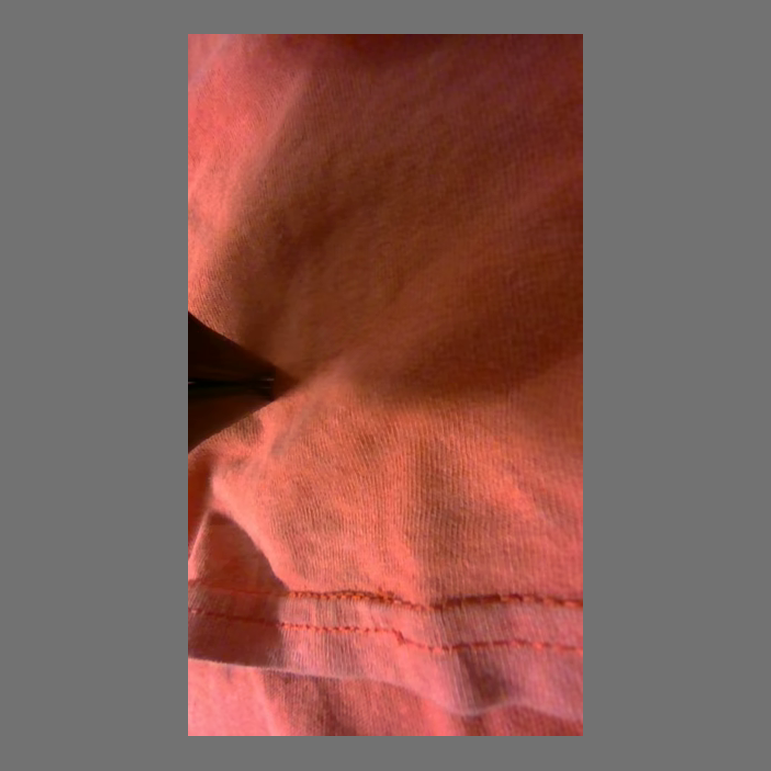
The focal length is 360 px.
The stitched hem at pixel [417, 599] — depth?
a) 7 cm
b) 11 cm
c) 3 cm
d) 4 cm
a)

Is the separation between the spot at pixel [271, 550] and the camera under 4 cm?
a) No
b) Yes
a)

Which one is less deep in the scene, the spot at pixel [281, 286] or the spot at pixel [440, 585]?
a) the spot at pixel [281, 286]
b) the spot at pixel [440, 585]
b)

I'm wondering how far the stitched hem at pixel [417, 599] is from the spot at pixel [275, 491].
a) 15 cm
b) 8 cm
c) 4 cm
c)

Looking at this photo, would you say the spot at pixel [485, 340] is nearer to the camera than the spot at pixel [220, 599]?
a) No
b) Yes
b)

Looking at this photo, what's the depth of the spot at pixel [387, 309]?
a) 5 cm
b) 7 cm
b)

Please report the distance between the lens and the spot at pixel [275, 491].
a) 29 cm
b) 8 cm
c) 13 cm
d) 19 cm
b)

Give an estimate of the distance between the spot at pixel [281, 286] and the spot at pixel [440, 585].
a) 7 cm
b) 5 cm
a)

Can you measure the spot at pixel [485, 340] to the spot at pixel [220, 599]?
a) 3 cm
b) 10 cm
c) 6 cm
b)

